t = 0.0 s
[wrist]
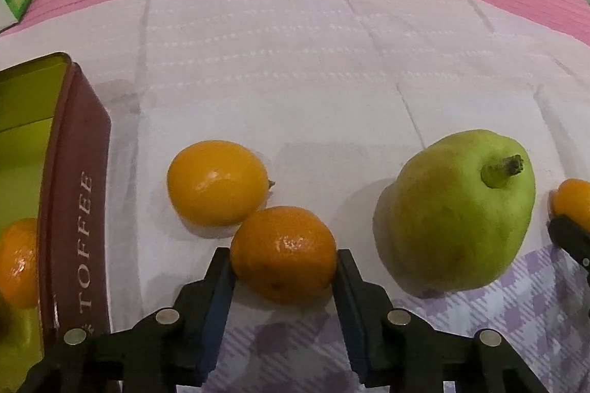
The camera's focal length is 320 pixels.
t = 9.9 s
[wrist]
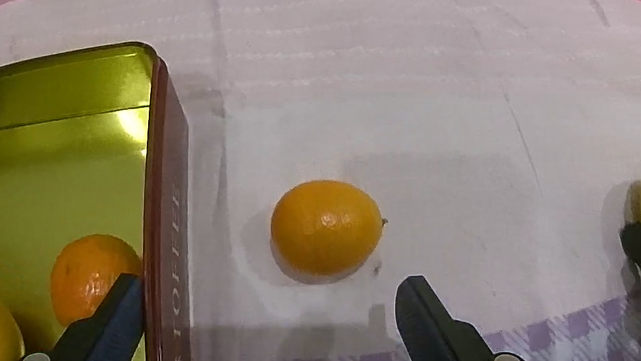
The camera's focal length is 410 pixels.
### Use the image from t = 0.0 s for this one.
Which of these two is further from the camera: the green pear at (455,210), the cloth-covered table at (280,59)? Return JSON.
{"value": "cloth-covered table"}

